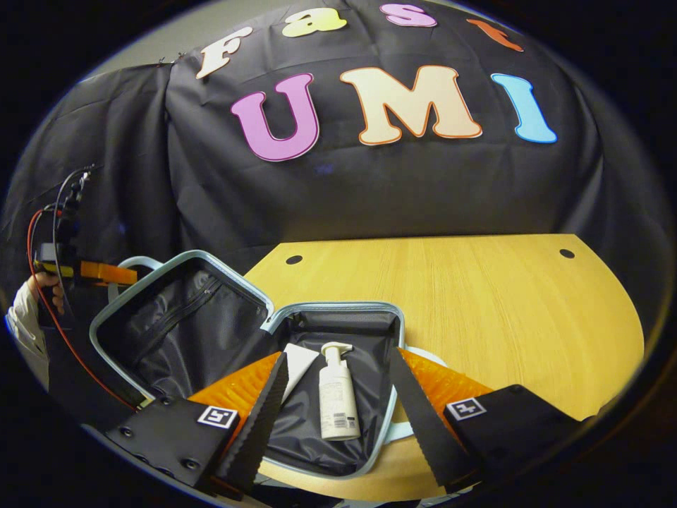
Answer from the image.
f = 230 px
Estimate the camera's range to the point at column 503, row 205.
21.8 in
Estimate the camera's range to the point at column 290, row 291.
22.2 in
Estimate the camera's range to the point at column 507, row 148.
17.8 in
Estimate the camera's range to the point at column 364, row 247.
27.8 in
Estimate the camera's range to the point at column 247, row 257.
34.5 in
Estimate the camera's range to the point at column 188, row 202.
29.4 in
